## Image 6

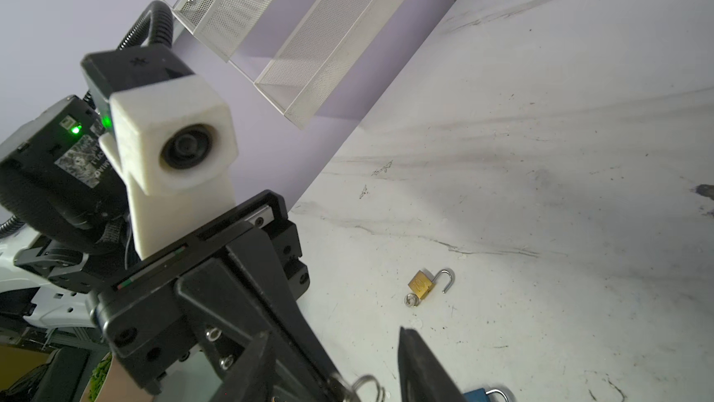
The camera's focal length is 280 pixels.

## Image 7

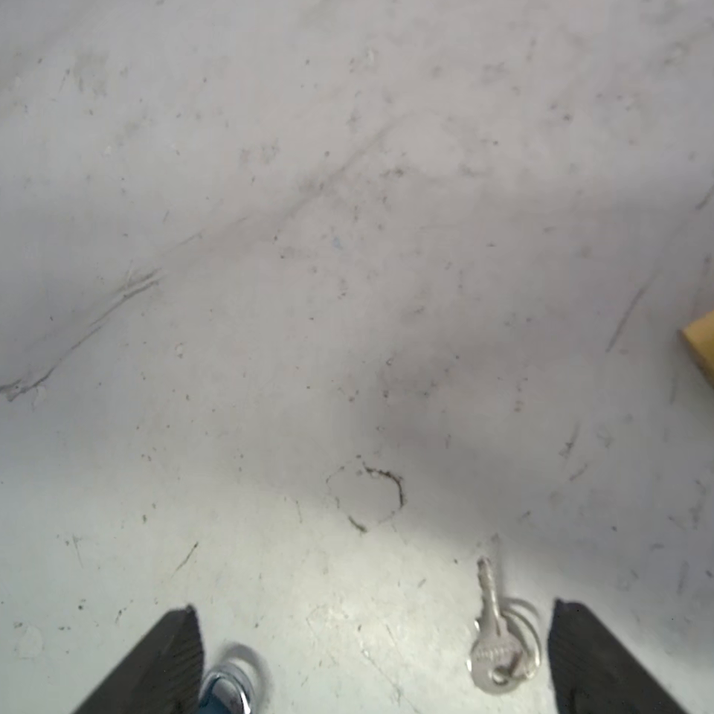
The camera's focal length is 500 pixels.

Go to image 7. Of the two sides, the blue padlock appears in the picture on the left.
